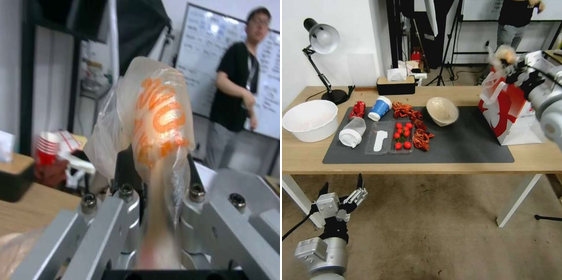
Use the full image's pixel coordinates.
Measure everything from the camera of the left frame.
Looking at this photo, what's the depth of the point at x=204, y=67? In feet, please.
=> It's about 7.3 ft away.
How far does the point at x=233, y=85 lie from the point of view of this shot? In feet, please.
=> It's roughly 5.6 ft from the lens.
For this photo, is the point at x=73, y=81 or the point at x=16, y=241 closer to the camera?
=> The point at x=16, y=241 is the nearer one.
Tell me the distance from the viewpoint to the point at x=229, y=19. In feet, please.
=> About 6.9 ft from the camera.
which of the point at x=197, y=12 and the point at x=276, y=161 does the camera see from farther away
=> The point at x=276, y=161 is further away.
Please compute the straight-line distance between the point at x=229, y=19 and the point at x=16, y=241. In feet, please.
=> Just about 7.9 ft.
